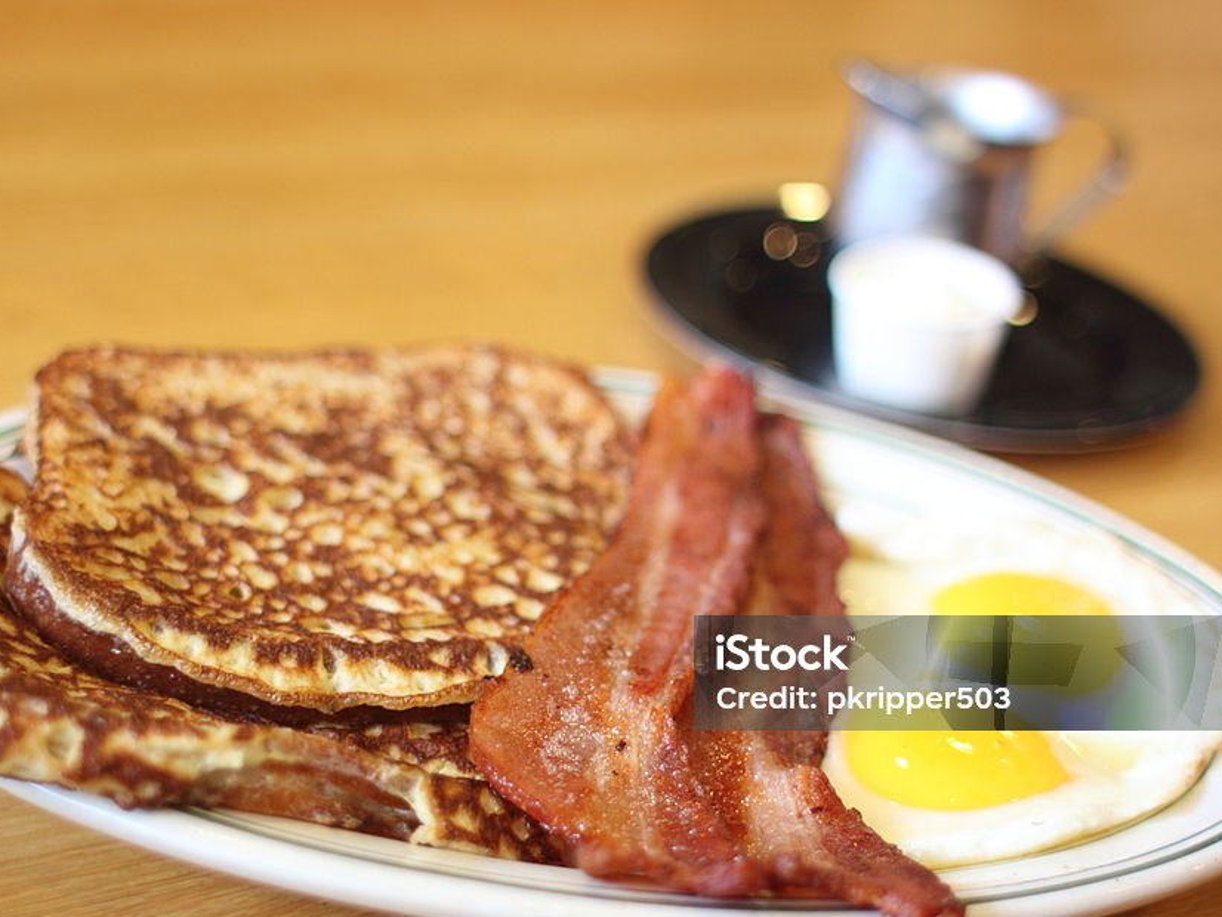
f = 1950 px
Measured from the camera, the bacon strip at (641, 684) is 36.2 centimeters away.
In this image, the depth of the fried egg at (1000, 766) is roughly 36.1 centimeters.
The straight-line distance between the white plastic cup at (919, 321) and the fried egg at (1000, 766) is 14.5 centimeters.
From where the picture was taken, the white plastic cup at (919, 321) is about 47.2 centimeters away.
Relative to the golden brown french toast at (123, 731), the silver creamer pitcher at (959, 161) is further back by 19.8 centimeters.
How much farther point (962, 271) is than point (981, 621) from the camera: 11.7 centimeters.
